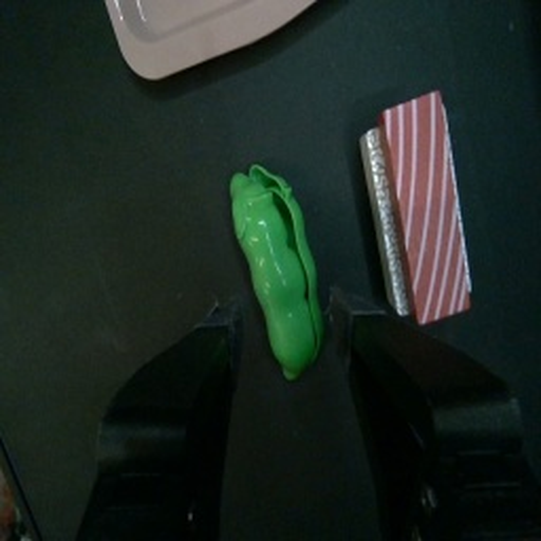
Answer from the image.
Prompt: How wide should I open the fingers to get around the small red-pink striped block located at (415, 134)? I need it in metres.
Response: 0.029 metres

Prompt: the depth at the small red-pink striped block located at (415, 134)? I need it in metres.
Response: Close to 0.152 metres.

